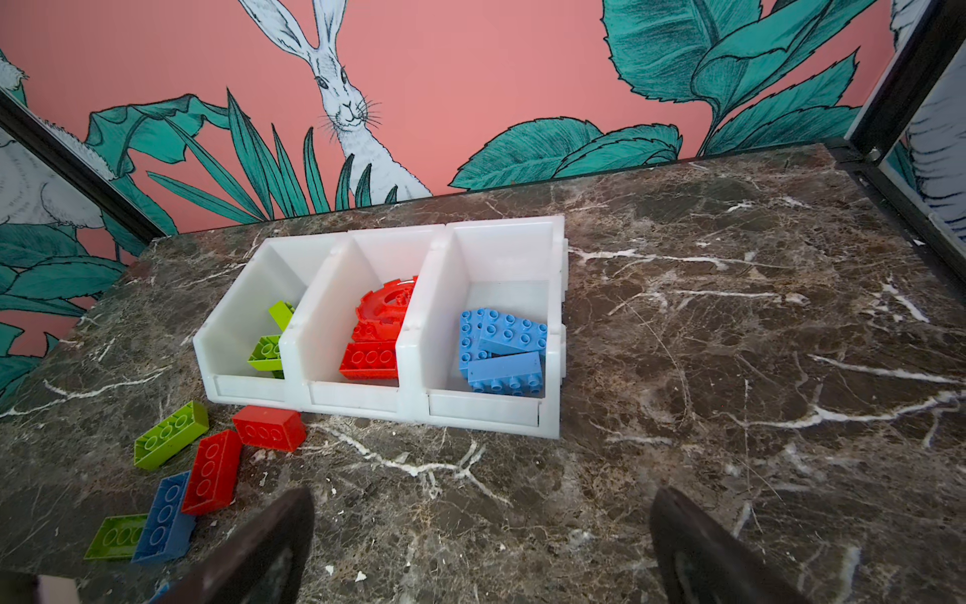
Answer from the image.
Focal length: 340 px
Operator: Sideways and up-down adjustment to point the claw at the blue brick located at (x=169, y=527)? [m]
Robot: Left by 0.270 m, down by 0.203 m.
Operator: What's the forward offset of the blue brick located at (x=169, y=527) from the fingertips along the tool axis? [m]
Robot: 0.127 m.
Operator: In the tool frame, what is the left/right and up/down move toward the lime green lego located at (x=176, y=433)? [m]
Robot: Left by 0.319 m, down by 0.181 m.
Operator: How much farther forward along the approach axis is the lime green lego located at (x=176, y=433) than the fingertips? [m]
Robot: 0.209 m.
